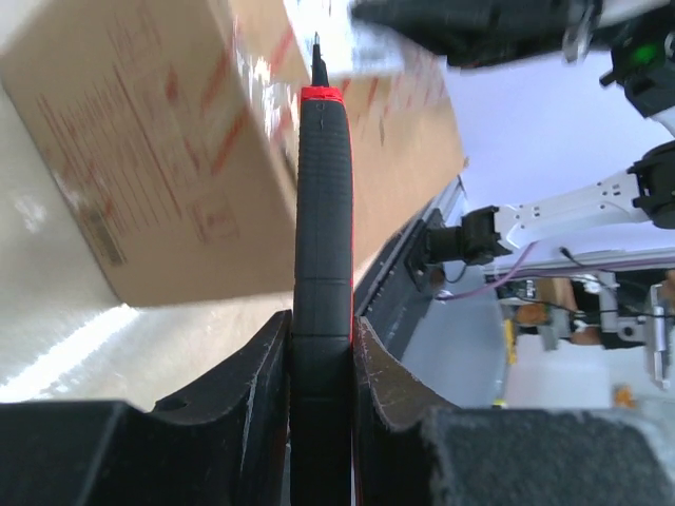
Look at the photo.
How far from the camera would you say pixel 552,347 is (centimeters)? 156.3 centimeters.
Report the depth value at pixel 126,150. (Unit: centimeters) 22.6 centimeters.
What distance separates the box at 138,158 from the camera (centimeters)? 22.3 centimeters.
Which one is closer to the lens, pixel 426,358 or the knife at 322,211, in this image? The knife at 322,211.
